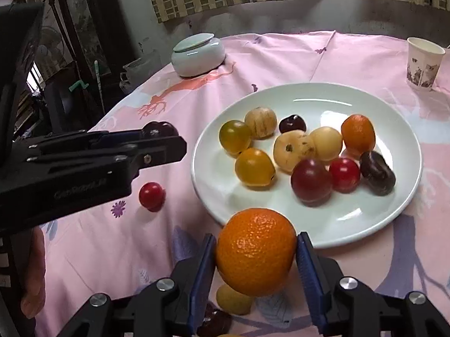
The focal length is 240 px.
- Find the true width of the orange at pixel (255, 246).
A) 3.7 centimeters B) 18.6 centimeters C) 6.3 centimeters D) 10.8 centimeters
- A) 3.7 centimeters
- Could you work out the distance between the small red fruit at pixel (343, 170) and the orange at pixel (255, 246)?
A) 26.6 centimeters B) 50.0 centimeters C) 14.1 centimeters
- C) 14.1 centimeters
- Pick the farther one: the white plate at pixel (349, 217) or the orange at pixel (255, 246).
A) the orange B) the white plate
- B) the white plate
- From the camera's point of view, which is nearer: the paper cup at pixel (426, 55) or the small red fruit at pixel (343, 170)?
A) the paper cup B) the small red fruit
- B) the small red fruit
